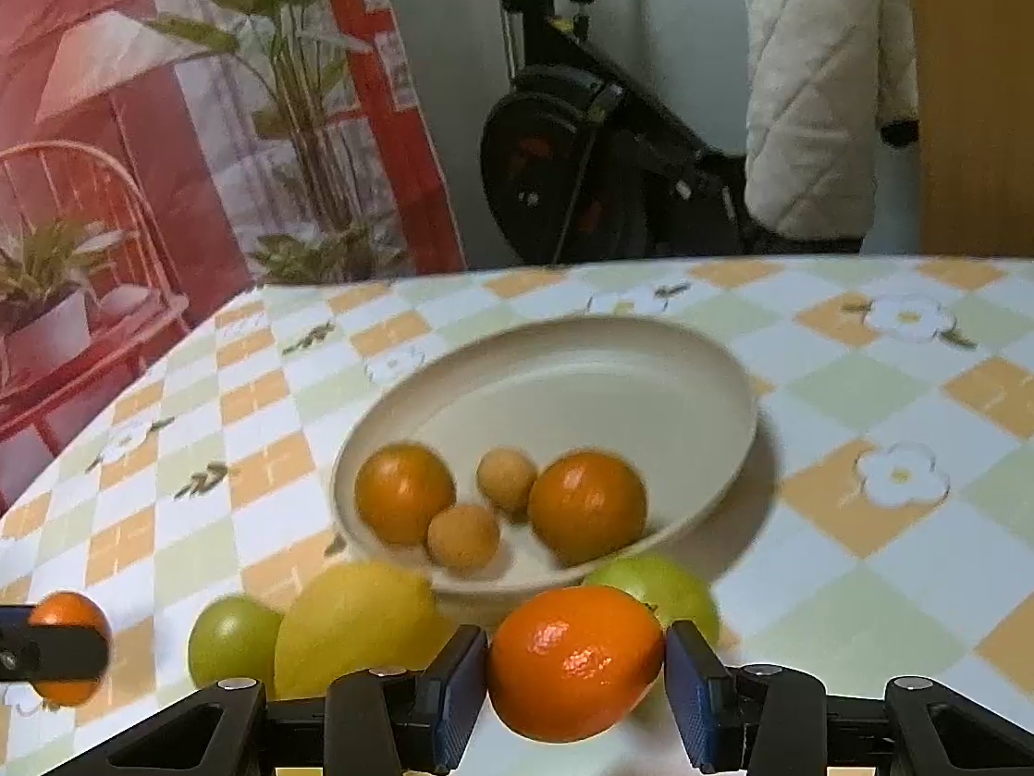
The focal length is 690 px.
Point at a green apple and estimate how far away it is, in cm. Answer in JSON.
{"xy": [656, 581], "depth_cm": 20.6}
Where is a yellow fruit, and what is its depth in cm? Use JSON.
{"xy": [363, 614], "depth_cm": 21.0}
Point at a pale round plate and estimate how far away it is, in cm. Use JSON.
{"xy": [651, 393], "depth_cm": 34.3}
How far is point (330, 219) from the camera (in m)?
1.052
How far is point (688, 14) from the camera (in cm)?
117.4
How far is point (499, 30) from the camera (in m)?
1.422
